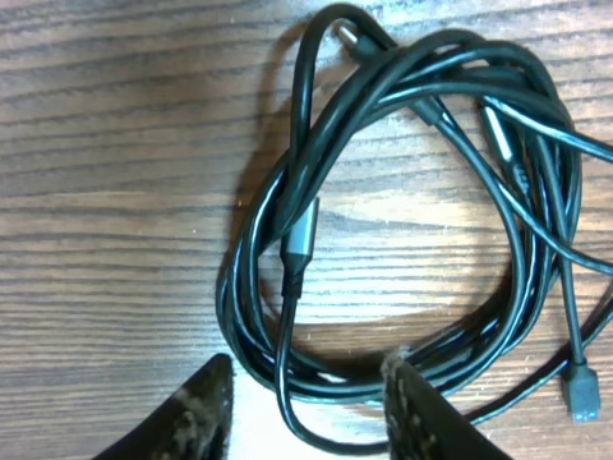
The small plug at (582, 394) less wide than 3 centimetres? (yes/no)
Yes

